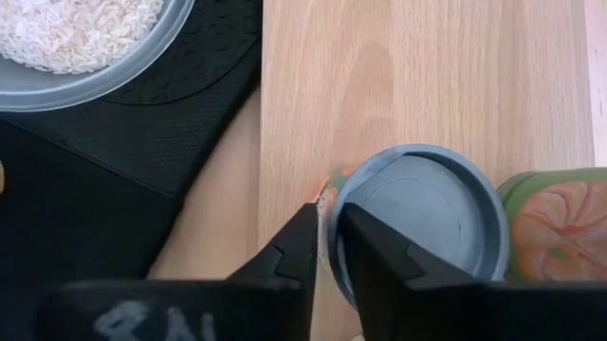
The black textured rubber mat at (x=142, y=123) from the green-label can at (x=561, y=223), distance? Tell me briefly.
=> roughly 216 millimetres
Order the orange-print tin at (x=416, y=223) and the black textured rubber mat at (x=142, y=123) by distance to the camera: which is closest? Answer in a sentence.
=> The orange-print tin is nearer.
How far away from the viewer does point (x=366, y=152) sit? Answer in a sentence.
=> I'd say 164 millimetres.
Distance of the green-label can at (x=561, y=223) from camera < 68 millimetres?
=> No.
Work out how far point (x=333, y=175) is from the camera's viewpoint. Tell me briefly.
=> Around 160 millimetres.
The orange-print tin at (x=416, y=223) and point (x=473, y=159): distance? Tell me briefly.
=> approx 87 millimetres
